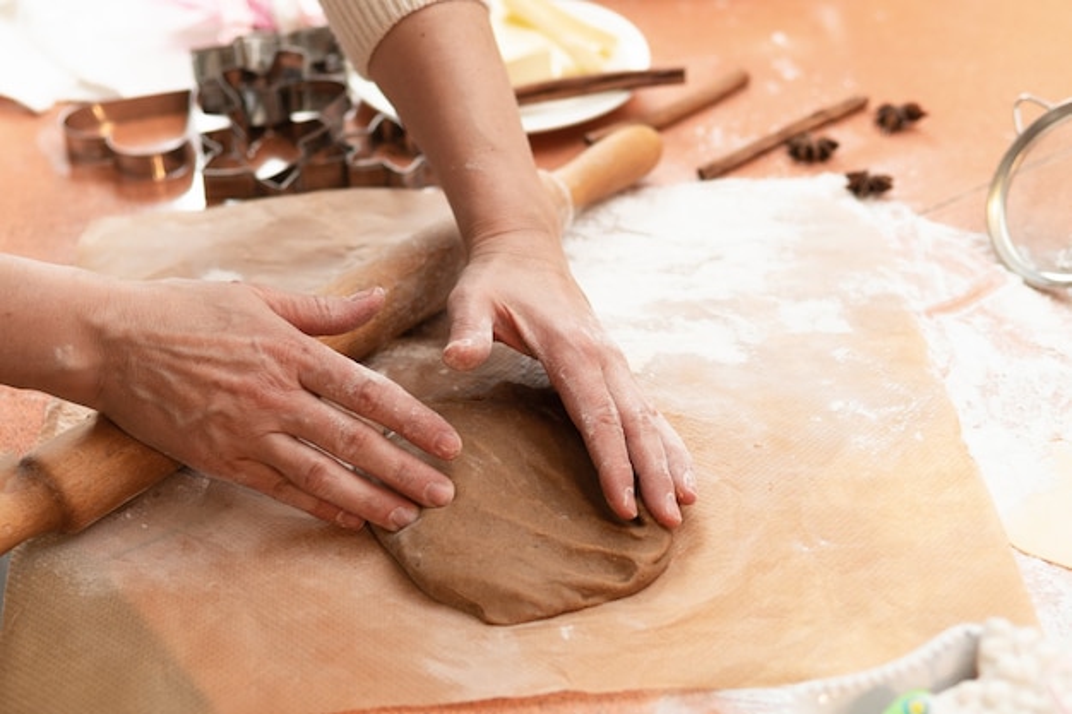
How far are the cinnamon stick located at (781, 136) and the flattened brown dough located at (524, 517) from each other?
[a] 41 centimeters
[b] 19 centimeters
Answer: a
